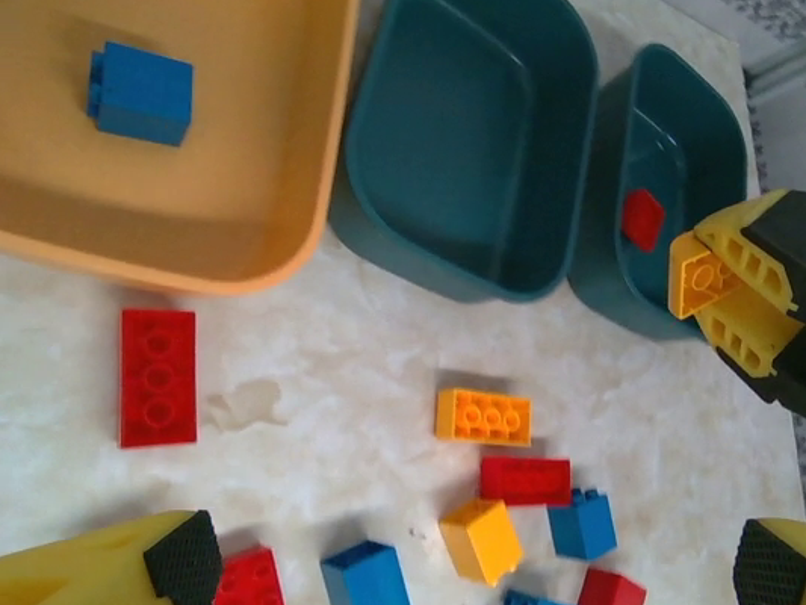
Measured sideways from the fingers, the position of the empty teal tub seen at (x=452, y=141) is 0.7 inches left.
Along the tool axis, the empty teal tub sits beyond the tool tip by 14.8 inches.
